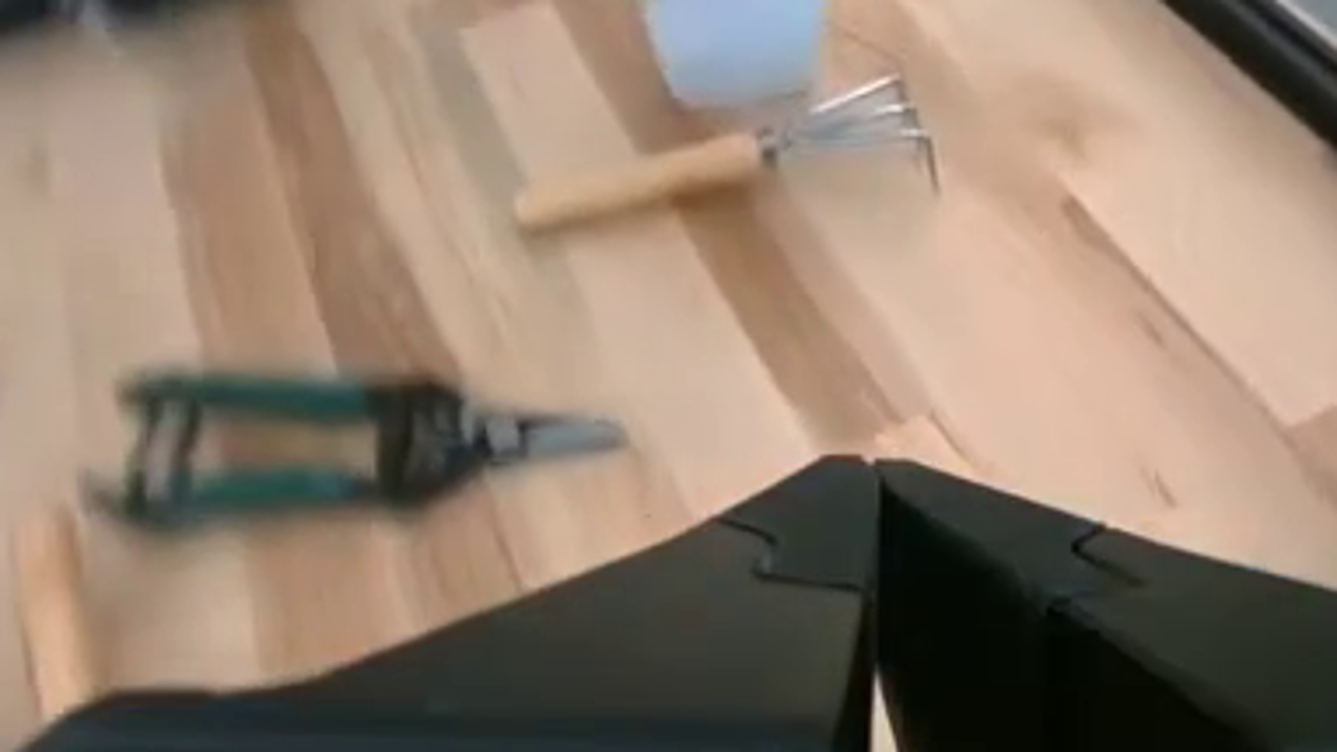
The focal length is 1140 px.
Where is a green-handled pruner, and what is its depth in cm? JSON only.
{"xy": [449, 435], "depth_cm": 36.5}
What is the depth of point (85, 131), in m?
0.479
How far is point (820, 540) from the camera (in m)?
0.076
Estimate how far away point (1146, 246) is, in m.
0.397
